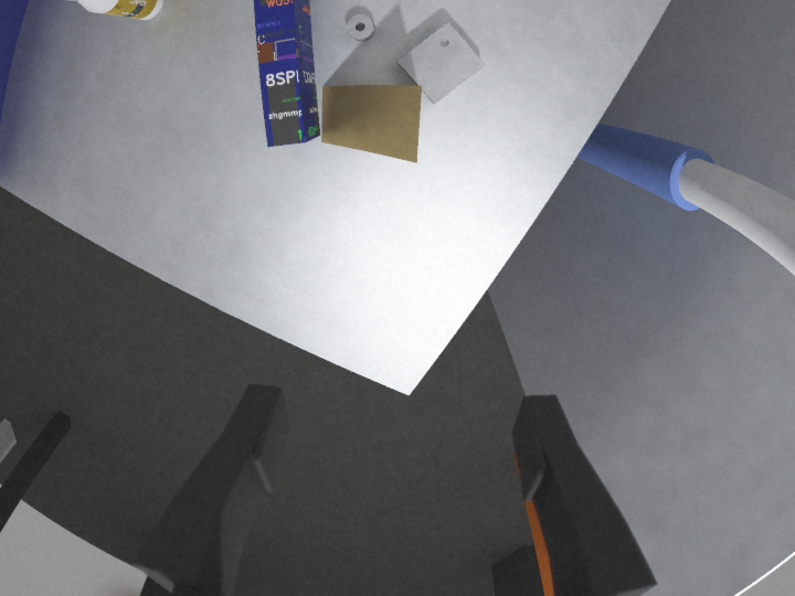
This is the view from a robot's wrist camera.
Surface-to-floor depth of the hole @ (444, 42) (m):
0.008 meters
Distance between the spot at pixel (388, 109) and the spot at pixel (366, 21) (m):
0.133 meters
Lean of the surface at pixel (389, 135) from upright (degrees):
39°
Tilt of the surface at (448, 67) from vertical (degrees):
90°
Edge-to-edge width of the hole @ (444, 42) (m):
0.010 meters
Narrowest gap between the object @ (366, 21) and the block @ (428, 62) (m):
0.044 meters
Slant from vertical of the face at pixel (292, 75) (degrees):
89°
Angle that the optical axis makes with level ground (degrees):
62°
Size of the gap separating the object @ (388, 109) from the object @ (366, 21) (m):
0.054 meters
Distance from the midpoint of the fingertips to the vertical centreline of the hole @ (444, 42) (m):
0.158 meters
